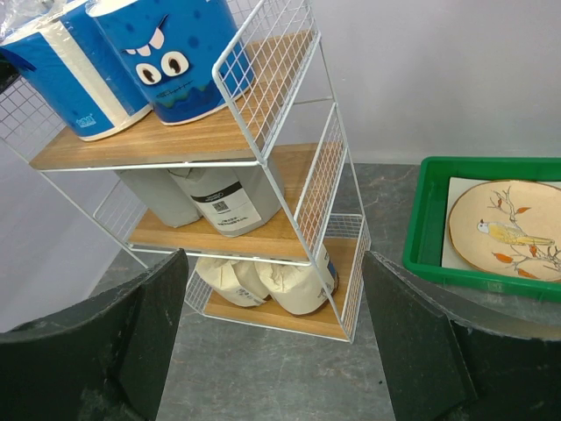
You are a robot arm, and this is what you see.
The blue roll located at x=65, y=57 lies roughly 28.1 centimeters from the fingertips.
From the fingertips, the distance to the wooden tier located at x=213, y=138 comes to 16.6 centimeters.
